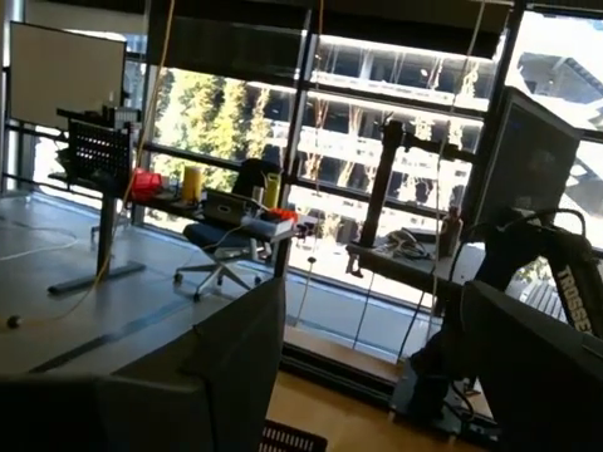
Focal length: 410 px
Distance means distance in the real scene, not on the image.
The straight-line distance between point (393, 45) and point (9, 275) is 3.38 metres.
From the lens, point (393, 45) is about 3.27 metres away.
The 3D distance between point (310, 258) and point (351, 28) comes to 1.97 metres.
